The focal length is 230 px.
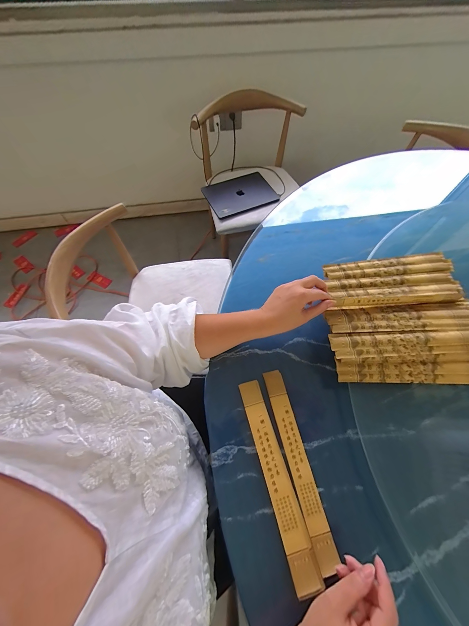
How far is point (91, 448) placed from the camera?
7.92 inches

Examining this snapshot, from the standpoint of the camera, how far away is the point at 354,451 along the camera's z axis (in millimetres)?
372

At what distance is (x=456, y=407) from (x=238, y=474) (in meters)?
0.392

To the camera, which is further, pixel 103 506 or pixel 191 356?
pixel 191 356

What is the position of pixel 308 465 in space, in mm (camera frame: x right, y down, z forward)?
(115, 237, 360)

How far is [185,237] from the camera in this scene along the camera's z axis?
147.8 centimetres

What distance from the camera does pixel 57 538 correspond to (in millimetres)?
160

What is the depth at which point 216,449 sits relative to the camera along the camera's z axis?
37.4cm

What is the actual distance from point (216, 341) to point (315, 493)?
27.2cm

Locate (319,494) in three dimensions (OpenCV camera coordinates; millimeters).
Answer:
(128, 272, 349)

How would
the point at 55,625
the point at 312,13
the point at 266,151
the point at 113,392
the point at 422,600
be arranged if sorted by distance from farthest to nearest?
the point at 266,151 → the point at 312,13 → the point at 422,600 → the point at 113,392 → the point at 55,625

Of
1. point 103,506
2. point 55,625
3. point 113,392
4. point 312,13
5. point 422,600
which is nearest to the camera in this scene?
point 55,625

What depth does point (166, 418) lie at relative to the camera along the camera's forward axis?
0.305 m

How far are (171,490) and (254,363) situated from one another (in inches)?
8.94

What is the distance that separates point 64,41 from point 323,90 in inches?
53.04

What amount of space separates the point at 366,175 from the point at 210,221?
1.057 m

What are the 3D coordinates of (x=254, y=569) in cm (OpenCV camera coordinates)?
(2.7, 34.0, 30.8)

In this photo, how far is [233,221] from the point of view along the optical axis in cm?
106.9

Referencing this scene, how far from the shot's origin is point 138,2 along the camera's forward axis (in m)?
0.917

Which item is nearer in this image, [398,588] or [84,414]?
[84,414]

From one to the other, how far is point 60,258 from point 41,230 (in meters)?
1.644

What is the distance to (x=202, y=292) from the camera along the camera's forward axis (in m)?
0.874

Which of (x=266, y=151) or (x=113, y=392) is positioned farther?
(x=266, y=151)
